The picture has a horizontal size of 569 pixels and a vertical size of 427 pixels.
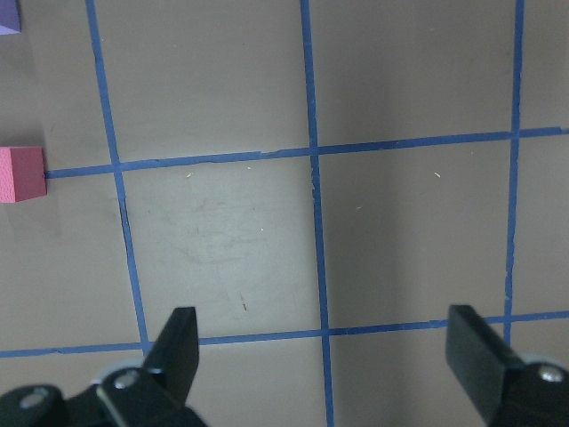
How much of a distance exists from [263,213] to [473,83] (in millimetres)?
290

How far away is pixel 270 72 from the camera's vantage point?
1.569 feet

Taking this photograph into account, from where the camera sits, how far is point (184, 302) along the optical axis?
0.54 metres

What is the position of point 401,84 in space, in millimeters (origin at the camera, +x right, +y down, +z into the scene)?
(127, -147, 481)

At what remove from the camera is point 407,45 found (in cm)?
47.2

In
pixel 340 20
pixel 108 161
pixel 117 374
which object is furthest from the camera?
pixel 108 161

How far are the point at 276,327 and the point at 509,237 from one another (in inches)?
12.54

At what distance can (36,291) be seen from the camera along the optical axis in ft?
1.76

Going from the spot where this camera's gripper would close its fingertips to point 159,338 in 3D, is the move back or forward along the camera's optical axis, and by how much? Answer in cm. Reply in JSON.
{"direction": "back", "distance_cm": 3.8}

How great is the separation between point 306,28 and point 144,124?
218 mm

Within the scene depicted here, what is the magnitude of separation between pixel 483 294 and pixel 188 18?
1.615 ft

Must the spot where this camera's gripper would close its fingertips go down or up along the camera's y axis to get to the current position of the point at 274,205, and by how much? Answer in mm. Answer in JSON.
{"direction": "up", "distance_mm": 46}

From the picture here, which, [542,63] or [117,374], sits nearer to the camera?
[117,374]

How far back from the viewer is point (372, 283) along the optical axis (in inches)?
21.05

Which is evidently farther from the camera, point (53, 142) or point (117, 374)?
point (53, 142)

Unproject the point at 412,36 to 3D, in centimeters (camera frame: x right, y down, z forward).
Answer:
(13.6, -19.9, 47.0)

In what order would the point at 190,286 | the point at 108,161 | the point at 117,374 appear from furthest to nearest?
1. the point at 190,286
2. the point at 108,161
3. the point at 117,374

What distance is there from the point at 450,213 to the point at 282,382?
0.32 m

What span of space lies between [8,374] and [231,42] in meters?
0.53

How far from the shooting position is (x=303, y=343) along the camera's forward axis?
1.816ft

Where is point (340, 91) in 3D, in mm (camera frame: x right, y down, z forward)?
(56, -140, 483)

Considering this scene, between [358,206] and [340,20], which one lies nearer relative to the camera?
[340,20]

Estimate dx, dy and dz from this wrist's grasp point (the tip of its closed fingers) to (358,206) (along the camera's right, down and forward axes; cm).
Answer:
(7.1, -4.5, 35.3)

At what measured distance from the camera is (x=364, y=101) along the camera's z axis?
0.48 metres

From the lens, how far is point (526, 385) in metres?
0.10

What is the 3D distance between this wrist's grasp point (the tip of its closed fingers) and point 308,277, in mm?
376

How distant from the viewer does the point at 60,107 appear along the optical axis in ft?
1.60
